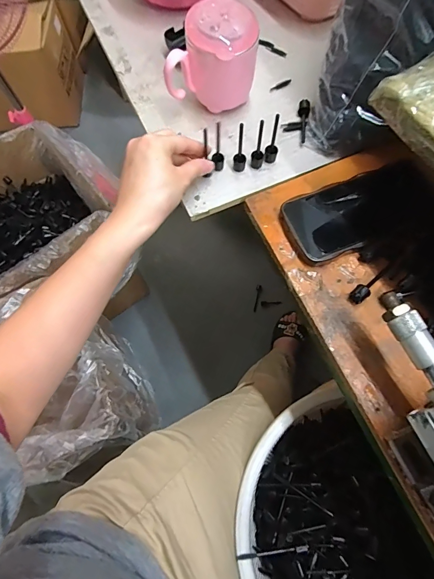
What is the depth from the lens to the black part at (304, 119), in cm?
43.2
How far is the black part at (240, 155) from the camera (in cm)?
38.6
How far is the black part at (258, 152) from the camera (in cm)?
38.8
